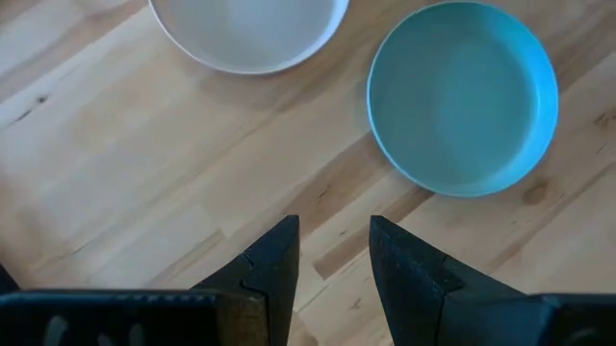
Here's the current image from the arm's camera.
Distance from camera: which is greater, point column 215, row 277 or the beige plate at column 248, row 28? the beige plate at column 248, row 28
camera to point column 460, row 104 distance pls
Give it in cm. 31.1 cm
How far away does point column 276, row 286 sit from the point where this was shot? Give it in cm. 6.5 cm
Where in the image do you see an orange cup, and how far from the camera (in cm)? I'd need a view that shows the orange cup, and this one doesn't.
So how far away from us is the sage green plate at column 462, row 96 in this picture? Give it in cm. 31.2 cm
